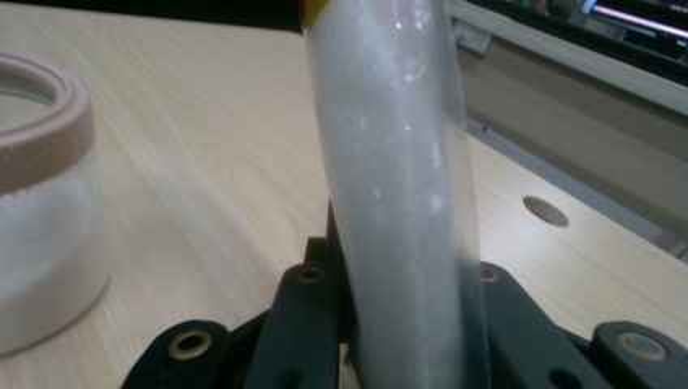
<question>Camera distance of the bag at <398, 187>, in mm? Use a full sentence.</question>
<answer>The z-distance from the camera to the bag at <398, 187> is 61 mm.</answer>
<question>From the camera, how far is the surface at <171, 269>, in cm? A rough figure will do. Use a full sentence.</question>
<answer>The surface at <171, 269> has a depth from the camera of 19 cm.</answer>
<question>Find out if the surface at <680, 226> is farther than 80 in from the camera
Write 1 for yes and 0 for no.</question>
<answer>0</answer>
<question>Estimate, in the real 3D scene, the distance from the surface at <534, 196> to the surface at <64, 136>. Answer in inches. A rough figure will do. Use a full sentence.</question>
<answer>The Euclidean distance from the surface at <534, 196> to the surface at <64, 136> measures 16 in.</answer>
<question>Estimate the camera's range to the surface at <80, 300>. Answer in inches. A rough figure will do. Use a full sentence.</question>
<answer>The z-distance from the camera to the surface at <80, 300> is 6 in.</answer>
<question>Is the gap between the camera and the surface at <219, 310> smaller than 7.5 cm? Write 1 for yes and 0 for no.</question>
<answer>0</answer>
